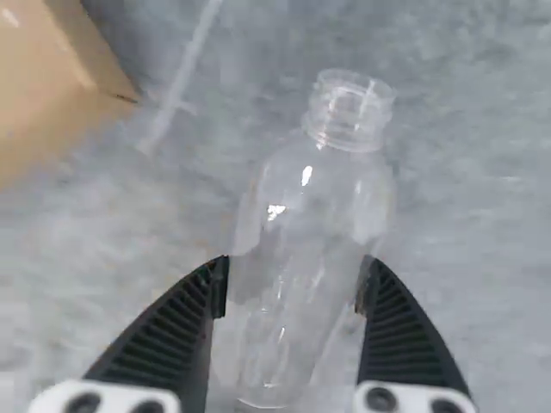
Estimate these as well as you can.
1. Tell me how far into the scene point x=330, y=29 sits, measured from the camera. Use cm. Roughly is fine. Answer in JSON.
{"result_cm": 21}
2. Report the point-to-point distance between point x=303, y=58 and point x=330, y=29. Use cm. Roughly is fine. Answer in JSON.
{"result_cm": 2}
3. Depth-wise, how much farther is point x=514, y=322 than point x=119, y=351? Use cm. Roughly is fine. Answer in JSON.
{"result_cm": 15}
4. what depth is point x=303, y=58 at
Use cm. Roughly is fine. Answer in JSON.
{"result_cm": 21}
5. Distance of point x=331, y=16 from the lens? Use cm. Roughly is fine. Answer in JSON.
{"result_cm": 21}
